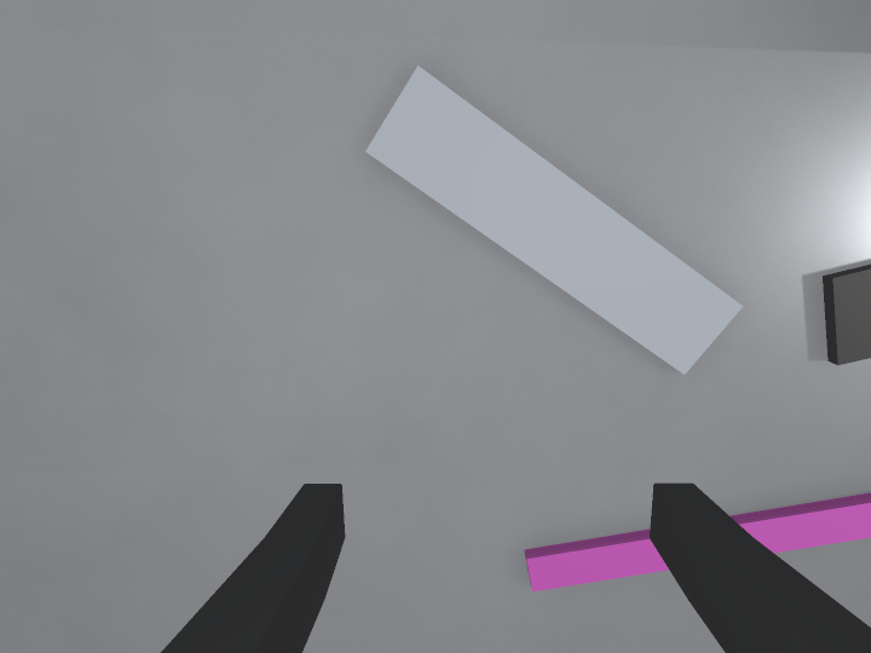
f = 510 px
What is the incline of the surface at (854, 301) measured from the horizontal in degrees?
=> 0
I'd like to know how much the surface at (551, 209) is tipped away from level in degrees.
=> 0
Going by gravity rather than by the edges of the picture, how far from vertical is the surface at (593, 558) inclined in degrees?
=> 90
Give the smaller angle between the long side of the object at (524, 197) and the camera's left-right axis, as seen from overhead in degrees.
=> 34
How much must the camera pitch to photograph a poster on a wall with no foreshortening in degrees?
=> 75
